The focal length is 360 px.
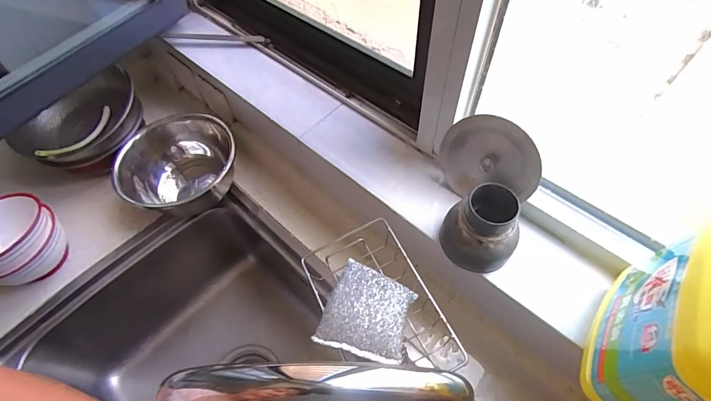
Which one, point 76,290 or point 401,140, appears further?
point 76,290

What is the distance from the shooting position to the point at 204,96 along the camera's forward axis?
726mm

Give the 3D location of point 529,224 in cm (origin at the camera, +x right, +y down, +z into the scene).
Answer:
(20.4, 2.7, 42.6)

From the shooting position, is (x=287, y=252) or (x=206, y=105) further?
(x=206, y=105)

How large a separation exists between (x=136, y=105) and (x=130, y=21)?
145 mm

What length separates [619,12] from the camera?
0.362 metres

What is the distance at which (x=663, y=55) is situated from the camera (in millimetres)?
383

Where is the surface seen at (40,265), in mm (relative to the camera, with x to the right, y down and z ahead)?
(-478, 98, 552)

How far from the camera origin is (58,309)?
56.8 centimetres

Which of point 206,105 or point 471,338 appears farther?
point 206,105

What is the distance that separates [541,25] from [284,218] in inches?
18.07

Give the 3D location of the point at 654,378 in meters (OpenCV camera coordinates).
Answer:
(0.197, 0.117, 0.240)

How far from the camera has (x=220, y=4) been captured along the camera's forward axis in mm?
714

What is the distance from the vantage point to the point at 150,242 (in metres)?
0.622

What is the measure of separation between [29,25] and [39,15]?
0.036 meters

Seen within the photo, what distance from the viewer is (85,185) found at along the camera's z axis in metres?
0.685

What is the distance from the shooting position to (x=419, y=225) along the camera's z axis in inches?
17.66

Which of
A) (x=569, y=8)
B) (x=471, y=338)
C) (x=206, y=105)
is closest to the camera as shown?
(x=569, y=8)

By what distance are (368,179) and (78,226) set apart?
52.4 centimetres

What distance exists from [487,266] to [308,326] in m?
0.455

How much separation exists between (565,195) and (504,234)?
11.6 centimetres

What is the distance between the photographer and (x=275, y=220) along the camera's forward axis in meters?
0.631

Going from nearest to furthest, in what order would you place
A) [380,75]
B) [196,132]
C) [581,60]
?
[581,60], [380,75], [196,132]
